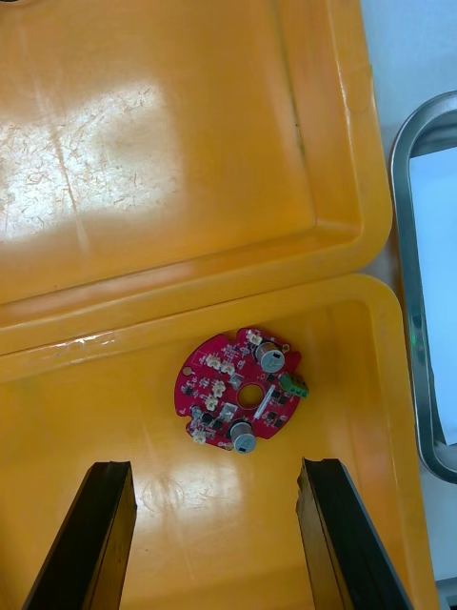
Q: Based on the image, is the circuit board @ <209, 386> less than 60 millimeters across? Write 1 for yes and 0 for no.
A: 0
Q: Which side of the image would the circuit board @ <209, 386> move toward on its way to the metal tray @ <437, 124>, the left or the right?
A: Right.
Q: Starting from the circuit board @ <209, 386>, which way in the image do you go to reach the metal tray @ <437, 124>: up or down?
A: Up.
